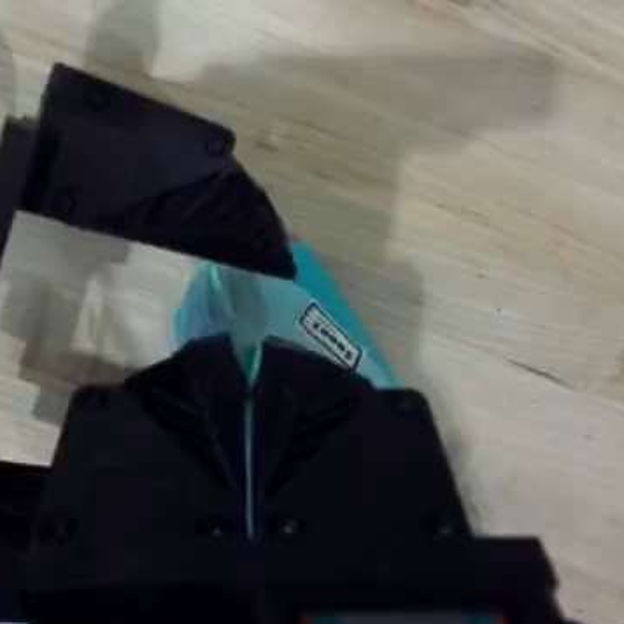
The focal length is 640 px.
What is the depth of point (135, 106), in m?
0.17
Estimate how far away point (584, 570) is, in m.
0.34
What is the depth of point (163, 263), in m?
0.32
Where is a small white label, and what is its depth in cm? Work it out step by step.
Position in the image: (316, 323)
Opposite edges: (304, 310), (359, 365)
Span in the image = √((359 - 304)² + (365 - 310)²) = 78 px
True span ≈ 3.3 cm
Depth = focal length × true span / span in the image = 640 × 3.3 / 78 = 27.1 cm
